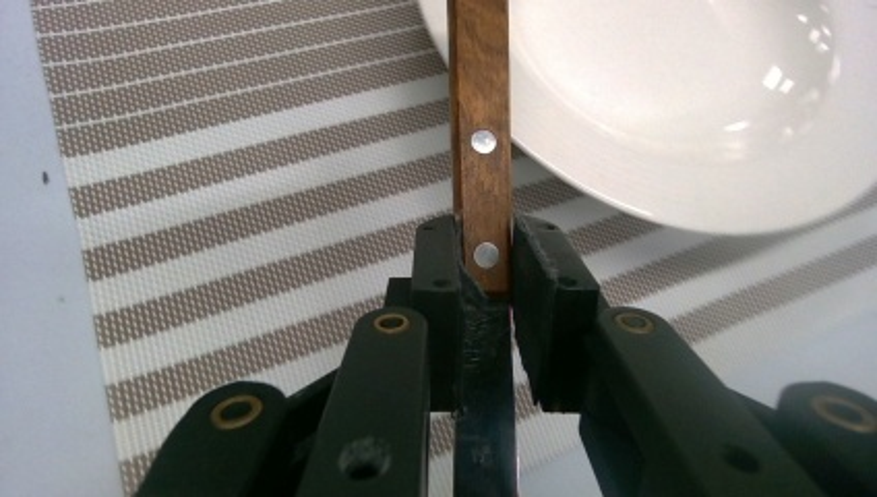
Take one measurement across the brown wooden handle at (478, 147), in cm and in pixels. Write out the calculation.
Actual size ≈ 1.3 cm
Endpoints: (451, 148), (509, 147)
Size in pixels = √((509 - 451)² + (148 - 147)²) = 58 px
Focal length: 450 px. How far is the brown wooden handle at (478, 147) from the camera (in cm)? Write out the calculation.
Depth = focal length × actual size / size in pixels = 450 × 1.3 / 58 = 10.1 cm
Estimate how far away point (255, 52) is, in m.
0.179
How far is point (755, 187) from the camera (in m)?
0.163
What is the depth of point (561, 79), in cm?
18.6
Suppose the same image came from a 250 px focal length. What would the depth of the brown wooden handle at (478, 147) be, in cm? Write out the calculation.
Depth = focal length × actual size / size in pixels = 250 × 1.3 / 58 = 5.6 cm
